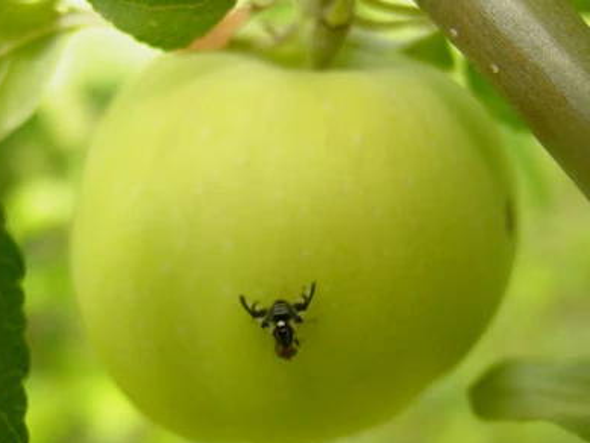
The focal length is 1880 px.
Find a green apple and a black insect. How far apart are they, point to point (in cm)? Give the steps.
Green apple: at (285, 229), depth ≈ 18.4 cm
Black insect: at (282, 320), depth ≈ 18.2 cm
Difference across the image ≈ 0.9 cm
Depth difference = 18.4 − 18.2 = 0.2 cm
Total distance = √(difference across the image² + depth difference²) = √(0.9² + 0.2²) = 0.9 cm
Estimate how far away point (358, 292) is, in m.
0.19
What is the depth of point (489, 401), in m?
0.20
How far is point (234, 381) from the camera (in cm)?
19.3
